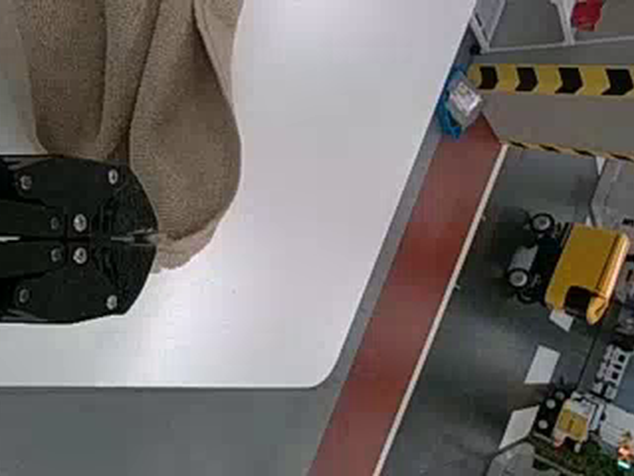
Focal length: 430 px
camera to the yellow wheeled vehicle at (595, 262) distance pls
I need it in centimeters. 351.2 cm
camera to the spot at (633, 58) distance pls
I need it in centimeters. 183.8 cm
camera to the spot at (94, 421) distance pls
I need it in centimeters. 122.5 cm
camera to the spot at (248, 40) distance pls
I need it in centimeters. 34.6 cm
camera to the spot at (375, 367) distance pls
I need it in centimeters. 247.3 cm
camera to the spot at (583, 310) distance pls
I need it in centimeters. 350.7 cm
